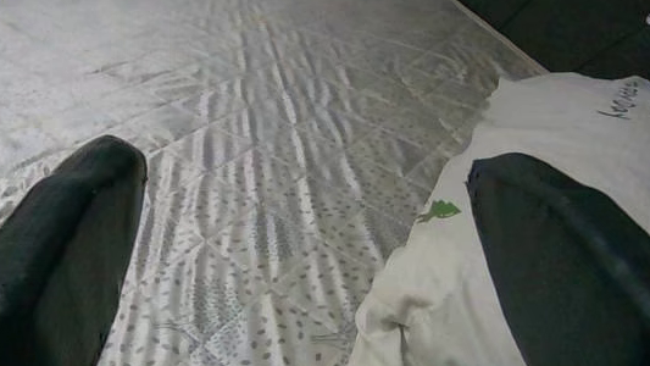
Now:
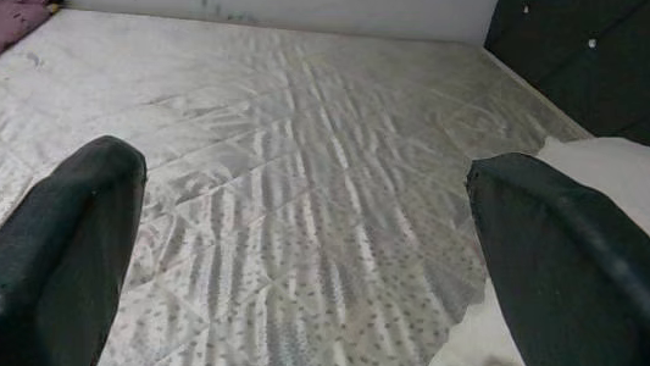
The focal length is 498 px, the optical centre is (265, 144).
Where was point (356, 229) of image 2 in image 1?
[298, 183]
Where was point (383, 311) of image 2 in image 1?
[318, 262]
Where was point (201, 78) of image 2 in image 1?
[151, 44]
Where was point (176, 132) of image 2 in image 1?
[119, 99]
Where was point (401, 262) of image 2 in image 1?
[342, 213]
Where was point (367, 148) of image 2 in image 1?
[318, 102]
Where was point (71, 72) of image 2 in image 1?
[14, 46]
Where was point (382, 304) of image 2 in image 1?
[317, 255]
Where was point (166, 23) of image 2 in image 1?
out of view
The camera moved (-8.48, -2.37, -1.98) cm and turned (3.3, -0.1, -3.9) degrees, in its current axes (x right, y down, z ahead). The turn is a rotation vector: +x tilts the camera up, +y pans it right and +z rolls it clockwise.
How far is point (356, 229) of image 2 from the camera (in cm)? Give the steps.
Same point in image 1: (298, 183)
Lens distortion: small
Corrected for the turn = (298, 183) rotated by (-3.3, 0.1, 3.9) degrees = (295, 214)
Shift in x = 295 - 356 = -61 px
Pixels from centre = 295 - 265 = 30 px
Depth = (focal length × move right - pixels from centre × move ahead) / shift = (498 × (-8.48) - 30 × (-1.98)) / (-61) = (-4223.04 - (-59.4)) / (-61) = -4163.64 / (-61) = 68.3 cm
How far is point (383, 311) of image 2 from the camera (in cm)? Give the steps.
Same point in image 1: (318, 262)
Lens distortion: small
Corrected for the turn = (318, 262) rotated by (-3.3, 0.1, 3.9) degrees = (310, 296)
Shift in x = 310 - 383 = -73 px
Pixels from centre = 310 - 265 = 45 px
Depth = (focal length × move right - pixels from centre × move ahead) / shift = (498 × (-8.48) - 45 × (-1.98)) / (-73) = (-4223.04 - (-89.1)) / (-73) = -4133.94 / (-73) = 56.6 cm
